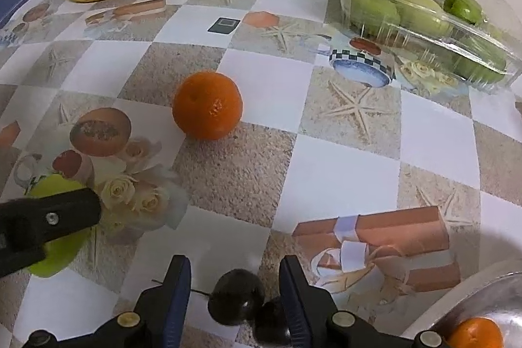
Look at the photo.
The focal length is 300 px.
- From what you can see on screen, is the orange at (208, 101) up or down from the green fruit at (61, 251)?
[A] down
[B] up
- [B]
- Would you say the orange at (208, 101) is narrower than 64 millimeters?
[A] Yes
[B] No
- [A]
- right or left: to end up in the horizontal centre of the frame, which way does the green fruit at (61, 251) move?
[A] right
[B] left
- [A]
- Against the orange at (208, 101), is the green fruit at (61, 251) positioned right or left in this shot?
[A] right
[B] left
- [B]
